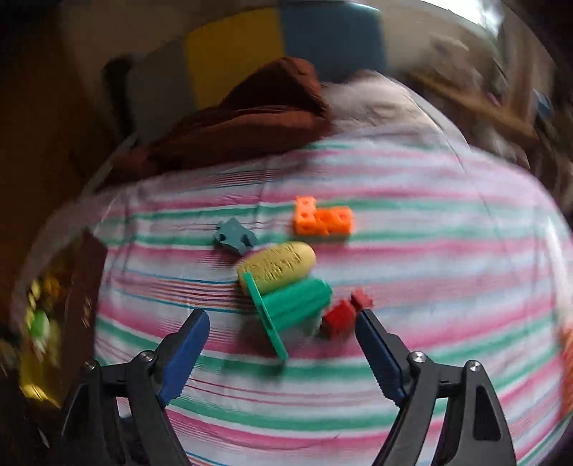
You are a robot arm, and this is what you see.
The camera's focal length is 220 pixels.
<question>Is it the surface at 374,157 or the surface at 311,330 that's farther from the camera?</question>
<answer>the surface at 374,157</answer>
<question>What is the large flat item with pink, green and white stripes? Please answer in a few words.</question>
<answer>A striped bed cover</answer>
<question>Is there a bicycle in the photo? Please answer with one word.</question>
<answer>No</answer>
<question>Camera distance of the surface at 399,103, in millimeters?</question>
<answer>370 mm</answer>
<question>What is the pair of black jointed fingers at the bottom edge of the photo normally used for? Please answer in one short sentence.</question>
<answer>They are used for grasping and holding objects.</answer>
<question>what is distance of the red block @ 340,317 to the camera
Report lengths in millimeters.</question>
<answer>154 mm</answer>
